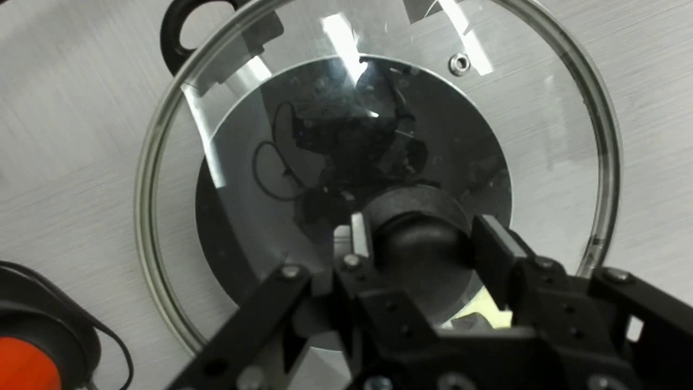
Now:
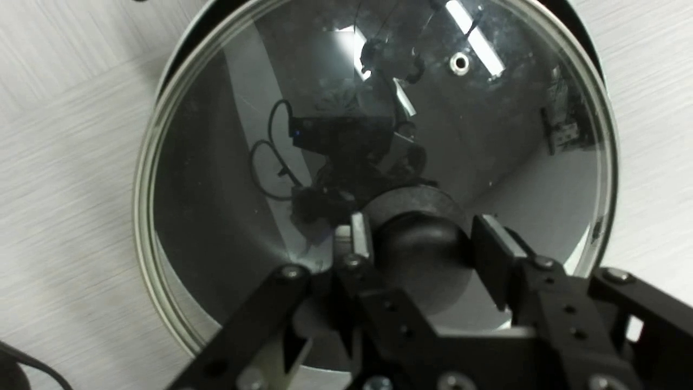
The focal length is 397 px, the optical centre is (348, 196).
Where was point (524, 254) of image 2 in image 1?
on the gripper
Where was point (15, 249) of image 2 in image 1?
[103, 245]
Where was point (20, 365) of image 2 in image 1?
[96, 330]
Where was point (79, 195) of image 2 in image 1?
hidden
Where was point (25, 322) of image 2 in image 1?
[102, 298]
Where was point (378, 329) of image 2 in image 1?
on the gripper
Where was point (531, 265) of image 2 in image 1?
on the gripper
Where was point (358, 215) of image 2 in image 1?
moved
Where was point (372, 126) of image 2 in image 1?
moved
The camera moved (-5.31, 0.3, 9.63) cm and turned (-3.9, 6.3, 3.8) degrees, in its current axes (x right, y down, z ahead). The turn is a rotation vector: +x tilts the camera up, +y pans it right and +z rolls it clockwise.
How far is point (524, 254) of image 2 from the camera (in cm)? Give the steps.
In image 1: it moves with the camera, so can't triangulate
Estimated depth ~ 13.3 cm
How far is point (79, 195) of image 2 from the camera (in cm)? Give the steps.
In image 1: hidden, so can't triangulate
Estimated depth ~ 28.6 cm
